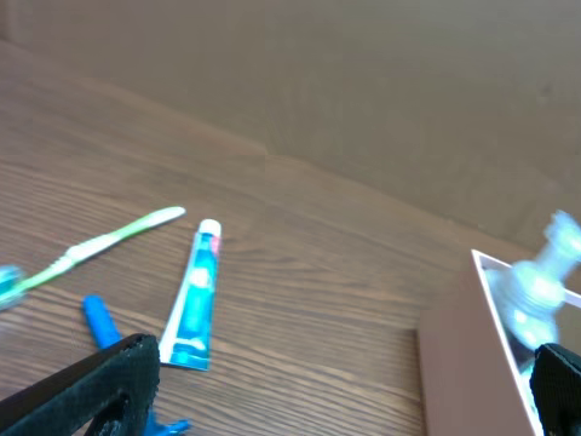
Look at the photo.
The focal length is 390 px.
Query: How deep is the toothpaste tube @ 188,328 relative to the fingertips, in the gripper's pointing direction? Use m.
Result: 0.134 metres
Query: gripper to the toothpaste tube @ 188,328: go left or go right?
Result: left
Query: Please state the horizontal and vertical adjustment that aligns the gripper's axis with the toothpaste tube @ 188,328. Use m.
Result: 0.104 metres left and 0.111 metres down
